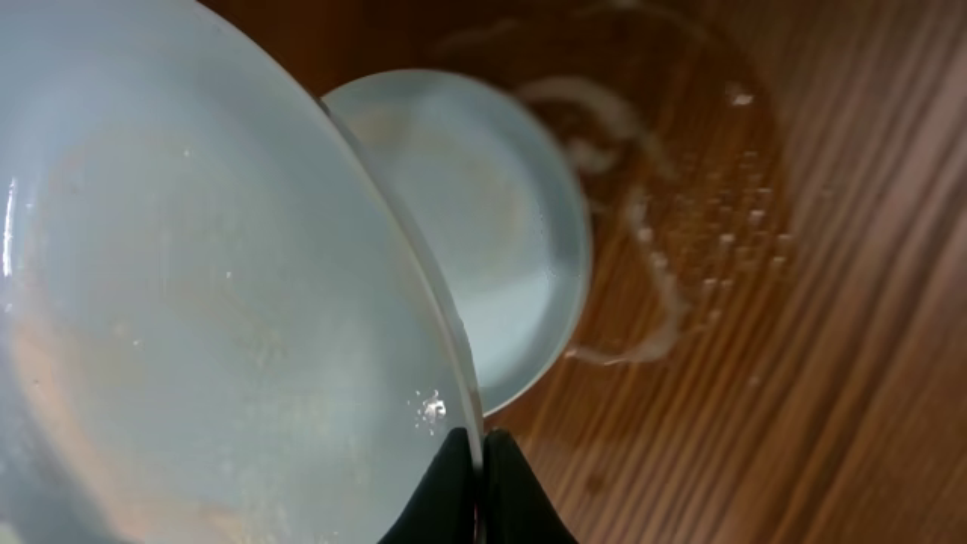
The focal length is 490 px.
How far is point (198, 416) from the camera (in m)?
0.125
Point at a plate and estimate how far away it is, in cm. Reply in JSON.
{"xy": [461, 151], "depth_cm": 25.4}
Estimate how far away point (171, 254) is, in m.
0.120
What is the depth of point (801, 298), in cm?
22.8
